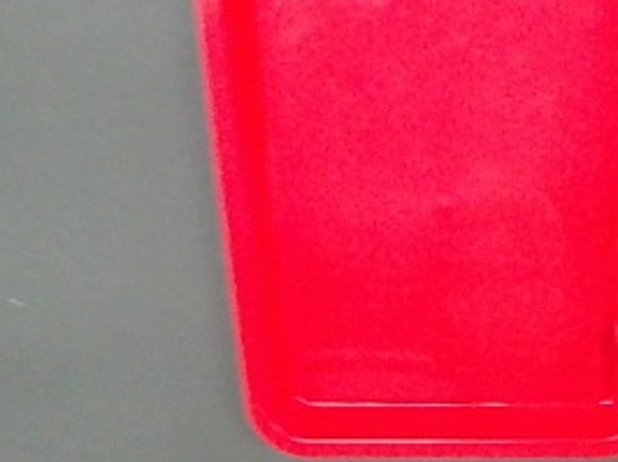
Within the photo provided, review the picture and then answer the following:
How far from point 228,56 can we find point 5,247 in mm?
210

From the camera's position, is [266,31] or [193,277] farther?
[193,277]

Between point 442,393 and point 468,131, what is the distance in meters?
0.177

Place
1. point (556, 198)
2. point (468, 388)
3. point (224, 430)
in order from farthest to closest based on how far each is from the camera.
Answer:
point (224, 430) → point (468, 388) → point (556, 198)

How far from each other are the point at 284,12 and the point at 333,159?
9.1cm

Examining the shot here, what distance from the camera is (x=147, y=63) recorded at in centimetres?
57.8

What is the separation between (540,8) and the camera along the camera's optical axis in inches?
20.04

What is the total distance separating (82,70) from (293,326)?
205 millimetres

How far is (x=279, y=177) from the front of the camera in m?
0.577

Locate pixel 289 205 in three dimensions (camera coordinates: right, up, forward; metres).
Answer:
(-0.011, 0.016, 0.581)

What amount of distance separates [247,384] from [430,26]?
0.257 meters

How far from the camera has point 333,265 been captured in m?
0.585

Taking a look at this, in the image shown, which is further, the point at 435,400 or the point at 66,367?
the point at 66,367

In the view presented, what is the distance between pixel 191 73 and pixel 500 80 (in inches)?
7.39

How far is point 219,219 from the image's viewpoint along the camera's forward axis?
1.954ft

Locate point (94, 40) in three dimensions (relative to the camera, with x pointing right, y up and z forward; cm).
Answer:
(-12.7, 11.5, 58.2)

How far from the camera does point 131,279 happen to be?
622 mm

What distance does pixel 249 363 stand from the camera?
1.966ft

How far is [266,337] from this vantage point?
59.8 centimetres

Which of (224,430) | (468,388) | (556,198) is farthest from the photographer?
(224,430)

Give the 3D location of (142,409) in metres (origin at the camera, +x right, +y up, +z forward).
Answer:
(-0.112, -0.124, 0.650)

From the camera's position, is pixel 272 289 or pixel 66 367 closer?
pixel 272 289

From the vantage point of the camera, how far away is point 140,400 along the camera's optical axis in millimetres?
648
